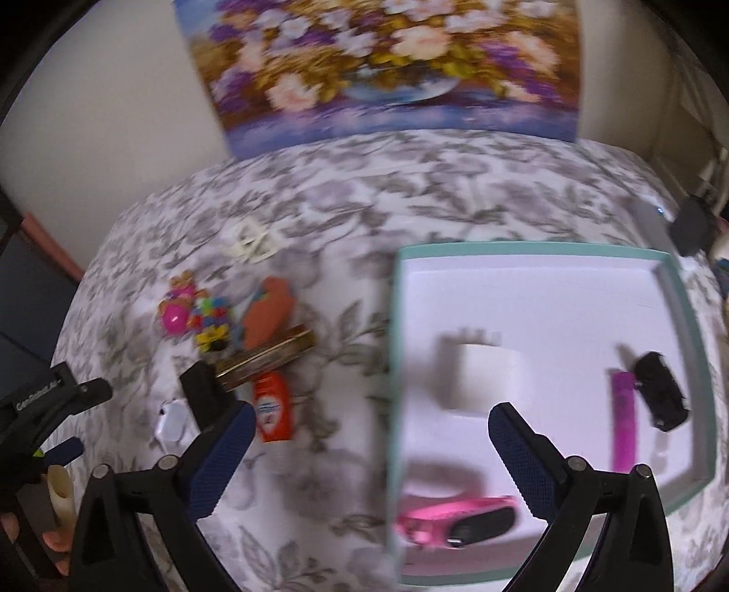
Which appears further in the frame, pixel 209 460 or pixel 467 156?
pixel 467 156

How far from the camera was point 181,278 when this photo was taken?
26.3 centimetres

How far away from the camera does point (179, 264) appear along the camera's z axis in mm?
290

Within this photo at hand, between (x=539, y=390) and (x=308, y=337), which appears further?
(x=308, y=337)

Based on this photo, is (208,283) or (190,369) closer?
(190,369)

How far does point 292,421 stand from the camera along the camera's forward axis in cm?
19.4

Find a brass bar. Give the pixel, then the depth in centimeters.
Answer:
[269, 358], 19.3 centimeters

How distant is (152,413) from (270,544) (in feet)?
0.603

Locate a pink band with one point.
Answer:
[456,524]

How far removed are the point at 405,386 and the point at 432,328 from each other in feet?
0.156

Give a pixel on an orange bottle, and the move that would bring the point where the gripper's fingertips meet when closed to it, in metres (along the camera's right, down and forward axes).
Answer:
(272,405), offset (-0.070, 0.024, 0.055)

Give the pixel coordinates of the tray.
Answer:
(679,292)

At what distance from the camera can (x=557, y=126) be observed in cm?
27.7

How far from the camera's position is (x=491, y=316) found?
0.651ft

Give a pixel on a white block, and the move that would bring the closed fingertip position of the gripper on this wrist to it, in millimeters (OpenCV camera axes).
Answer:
[485,376], offset (68, -3, 25)

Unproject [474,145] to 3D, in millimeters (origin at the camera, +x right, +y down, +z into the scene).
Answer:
(142, -237, 306)

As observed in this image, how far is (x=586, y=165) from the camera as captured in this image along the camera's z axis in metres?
0.261

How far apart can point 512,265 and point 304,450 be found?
21.9 cm

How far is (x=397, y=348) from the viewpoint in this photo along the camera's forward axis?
7.00 inches

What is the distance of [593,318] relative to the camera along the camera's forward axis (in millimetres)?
177

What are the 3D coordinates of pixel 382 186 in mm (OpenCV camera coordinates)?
(14, -146, 279)

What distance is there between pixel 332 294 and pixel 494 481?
0.192 m

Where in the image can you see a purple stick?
(623,421)
